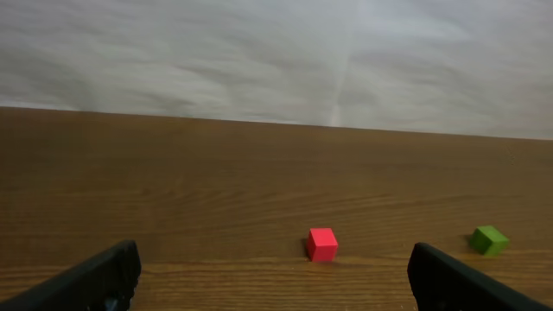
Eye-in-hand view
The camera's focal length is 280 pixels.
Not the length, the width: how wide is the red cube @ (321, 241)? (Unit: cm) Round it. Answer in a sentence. To fit around the red cube @ (321, 241), the fingers should spread 3 centimetres.
